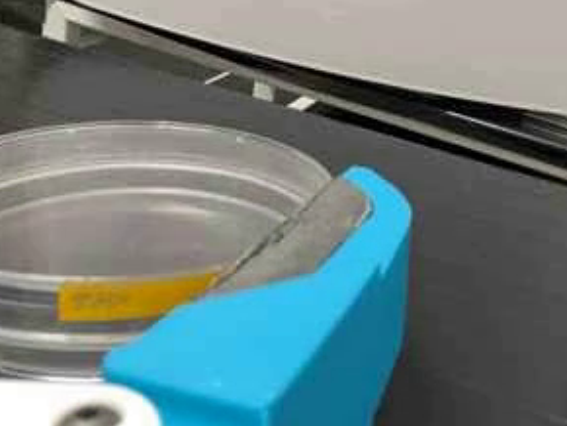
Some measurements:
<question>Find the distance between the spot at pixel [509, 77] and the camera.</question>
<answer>The spot at pixel [509, 77] appears at a camera distance of 339 mm.</answer>
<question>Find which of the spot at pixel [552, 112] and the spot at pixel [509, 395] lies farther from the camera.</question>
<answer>Seen from the camera, of the spot at pixel [552, 112] and the spot at pixel [509, 395] the further one is the spot at pixel [552, 112].</answer>
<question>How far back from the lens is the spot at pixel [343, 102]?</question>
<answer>Measured from the camera, the spot at pixel [343, 102] is 370 mm away.</answer>
